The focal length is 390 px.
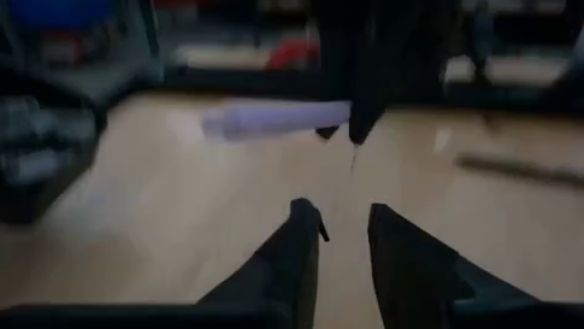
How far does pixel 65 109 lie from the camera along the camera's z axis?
0.292m

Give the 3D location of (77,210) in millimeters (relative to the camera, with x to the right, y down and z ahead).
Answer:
(-178, 38, 329)

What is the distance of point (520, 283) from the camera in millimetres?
245

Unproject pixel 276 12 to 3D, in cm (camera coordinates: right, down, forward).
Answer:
(-1.0, -9.3, 23.7)

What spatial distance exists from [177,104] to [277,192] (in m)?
0.232

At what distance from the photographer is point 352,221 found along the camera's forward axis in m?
0.301

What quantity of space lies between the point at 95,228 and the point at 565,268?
1.118ft

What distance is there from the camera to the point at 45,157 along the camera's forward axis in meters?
0.253

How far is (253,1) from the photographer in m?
0.243

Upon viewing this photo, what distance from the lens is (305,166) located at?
14.42 inches

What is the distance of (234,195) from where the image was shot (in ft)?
1.104

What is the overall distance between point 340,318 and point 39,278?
0.204 metres

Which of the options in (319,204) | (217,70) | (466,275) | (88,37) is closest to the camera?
(466,275)

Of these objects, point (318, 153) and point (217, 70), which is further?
point (217, 70)

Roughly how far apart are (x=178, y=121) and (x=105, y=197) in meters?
0.144

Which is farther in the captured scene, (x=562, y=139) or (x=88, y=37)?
(x=88, y=37)

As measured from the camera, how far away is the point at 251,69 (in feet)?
1.771

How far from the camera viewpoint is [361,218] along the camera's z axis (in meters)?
0.303

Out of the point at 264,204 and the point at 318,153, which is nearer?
the point at 264,204

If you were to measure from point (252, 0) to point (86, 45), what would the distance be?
11.323 ft

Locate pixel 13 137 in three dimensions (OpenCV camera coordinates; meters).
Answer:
(-0.179, -0.017, 0.253)

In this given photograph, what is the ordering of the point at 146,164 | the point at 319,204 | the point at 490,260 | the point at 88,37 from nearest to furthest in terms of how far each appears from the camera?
the point at 490,260, the point at 319,204, the point at 146,164, the point at 88,37

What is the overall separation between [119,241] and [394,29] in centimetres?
24.2
